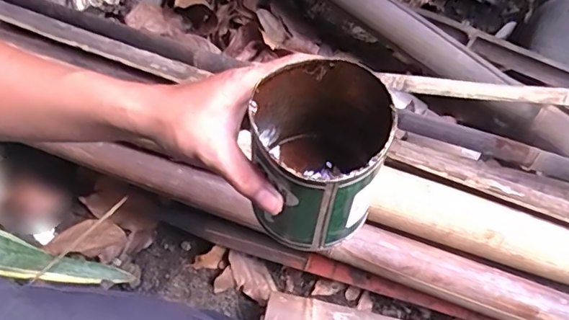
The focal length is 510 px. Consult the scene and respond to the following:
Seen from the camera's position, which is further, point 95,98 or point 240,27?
point 240,27

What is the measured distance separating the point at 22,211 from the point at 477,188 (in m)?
0.648

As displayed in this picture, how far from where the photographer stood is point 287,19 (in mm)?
838

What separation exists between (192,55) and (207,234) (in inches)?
9.61

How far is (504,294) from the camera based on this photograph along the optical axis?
604mm

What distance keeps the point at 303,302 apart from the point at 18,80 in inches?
17.28

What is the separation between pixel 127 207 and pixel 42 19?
285 millimetres

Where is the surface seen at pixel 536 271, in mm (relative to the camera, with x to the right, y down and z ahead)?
(307, 135, 618)

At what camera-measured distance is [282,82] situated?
37.7cm

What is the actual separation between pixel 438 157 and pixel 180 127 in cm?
38.8

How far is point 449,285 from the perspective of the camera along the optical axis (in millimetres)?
611

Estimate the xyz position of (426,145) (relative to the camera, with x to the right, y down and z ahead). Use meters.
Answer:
(0.186, -0.018, 0.668)

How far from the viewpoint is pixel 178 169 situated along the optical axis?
0.643 meters

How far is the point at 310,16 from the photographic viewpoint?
2.850 feet

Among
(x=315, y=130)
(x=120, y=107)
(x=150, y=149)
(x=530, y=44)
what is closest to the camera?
(x=120, y=107)

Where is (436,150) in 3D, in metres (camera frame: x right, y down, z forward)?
(0.198, -0.012, 0.661)

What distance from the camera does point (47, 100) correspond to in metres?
0.394

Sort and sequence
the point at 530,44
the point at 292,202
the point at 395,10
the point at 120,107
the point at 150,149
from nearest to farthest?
the point at 292,202
the point at 120,107
the point at 150,149
the point at 395,10
the point at 530,44

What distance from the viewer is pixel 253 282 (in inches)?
29.19

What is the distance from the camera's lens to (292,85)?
38.5 centimetres

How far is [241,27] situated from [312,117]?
453mm

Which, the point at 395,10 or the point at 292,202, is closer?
the point at 292,202
